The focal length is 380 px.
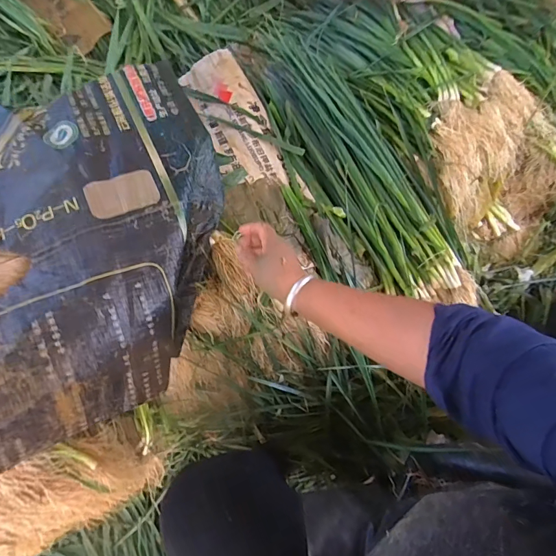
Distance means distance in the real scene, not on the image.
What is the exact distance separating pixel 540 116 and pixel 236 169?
59.1 cm

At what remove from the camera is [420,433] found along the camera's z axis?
655mm

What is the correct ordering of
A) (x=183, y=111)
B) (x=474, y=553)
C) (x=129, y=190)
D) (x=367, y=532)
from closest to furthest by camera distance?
1. (x=474, y=553)
2. (x=367, y=532)
3. (x=129, y=190)
4. (x=183, y=111)

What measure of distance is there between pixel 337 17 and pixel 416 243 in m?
0.608

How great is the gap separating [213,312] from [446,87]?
0.637m

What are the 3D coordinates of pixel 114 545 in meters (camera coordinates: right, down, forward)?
(-0.319, 0.523, 0.734)

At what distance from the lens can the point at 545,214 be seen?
2.854ft

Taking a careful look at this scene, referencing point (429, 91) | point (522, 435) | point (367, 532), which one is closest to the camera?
point (522, 435)

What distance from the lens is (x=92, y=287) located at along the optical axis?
1.538 ft

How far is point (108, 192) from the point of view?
0.522 metres

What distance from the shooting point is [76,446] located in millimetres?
499

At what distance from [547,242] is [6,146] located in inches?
43.23

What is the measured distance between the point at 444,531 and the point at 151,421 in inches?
19.21

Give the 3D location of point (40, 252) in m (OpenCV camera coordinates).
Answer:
(-0.307, -0.033, 0.487)

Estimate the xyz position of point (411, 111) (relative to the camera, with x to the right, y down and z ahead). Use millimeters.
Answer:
(261, -324, 748)

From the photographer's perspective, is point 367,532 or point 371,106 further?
point 371,106

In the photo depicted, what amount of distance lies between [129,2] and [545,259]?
110.9 cm

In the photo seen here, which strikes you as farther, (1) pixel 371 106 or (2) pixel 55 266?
(1) pixel 371 106

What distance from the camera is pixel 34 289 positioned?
0.464m

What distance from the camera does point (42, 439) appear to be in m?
0.443

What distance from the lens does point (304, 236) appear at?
2.112ft

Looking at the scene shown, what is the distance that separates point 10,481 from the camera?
1.491 feet

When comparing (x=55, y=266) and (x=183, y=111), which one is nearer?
(x=55, y=266)
